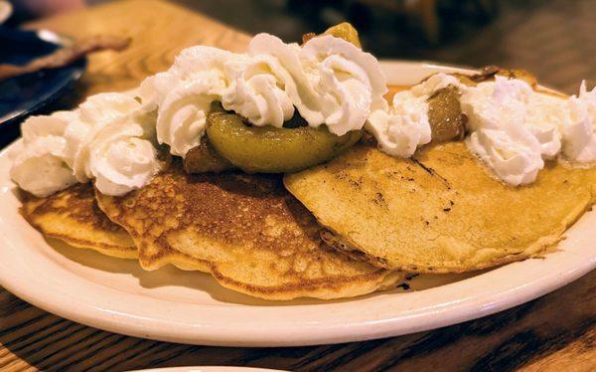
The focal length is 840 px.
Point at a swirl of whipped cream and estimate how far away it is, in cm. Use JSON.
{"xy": [87, 147], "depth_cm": 36.1}
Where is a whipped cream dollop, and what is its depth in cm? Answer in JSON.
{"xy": [266, 88], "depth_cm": 34.0}
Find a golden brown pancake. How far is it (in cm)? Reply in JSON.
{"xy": [237, 237], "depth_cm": 33.4}
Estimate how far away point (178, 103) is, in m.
0.354
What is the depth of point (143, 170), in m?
0.358
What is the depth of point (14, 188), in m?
0.383
